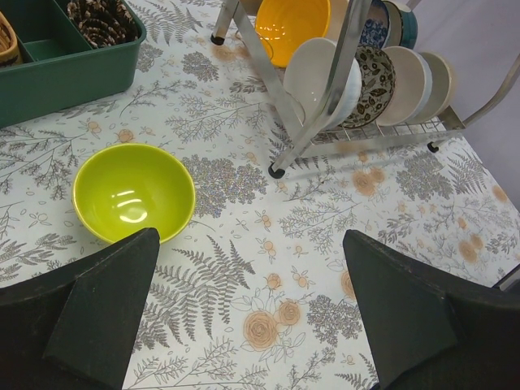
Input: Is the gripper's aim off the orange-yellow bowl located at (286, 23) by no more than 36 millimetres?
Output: No
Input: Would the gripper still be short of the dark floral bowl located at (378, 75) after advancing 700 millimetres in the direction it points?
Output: No
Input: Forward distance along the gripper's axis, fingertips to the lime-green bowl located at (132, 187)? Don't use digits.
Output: One hundred forty-five millimetres
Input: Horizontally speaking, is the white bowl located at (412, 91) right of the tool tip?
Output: Yes
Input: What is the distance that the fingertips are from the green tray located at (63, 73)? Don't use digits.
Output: Two hundred ninety-seven millimetres
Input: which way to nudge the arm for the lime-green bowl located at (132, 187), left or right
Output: Left
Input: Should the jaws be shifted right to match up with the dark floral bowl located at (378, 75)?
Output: Yes
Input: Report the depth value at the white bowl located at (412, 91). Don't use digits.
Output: Four hundred fifty-nine millimetres
